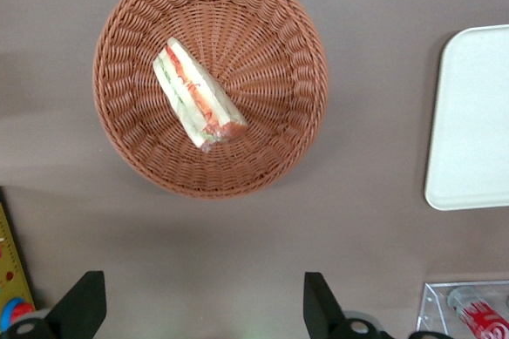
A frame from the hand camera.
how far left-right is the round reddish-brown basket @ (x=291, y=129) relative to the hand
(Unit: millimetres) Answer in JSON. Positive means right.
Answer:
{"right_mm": 95}
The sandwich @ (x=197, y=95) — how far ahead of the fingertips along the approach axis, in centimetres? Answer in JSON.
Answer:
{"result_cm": 23.7}
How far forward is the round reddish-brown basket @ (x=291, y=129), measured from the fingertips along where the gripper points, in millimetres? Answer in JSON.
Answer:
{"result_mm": 314}
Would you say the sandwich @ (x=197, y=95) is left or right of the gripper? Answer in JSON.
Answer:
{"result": "left"}
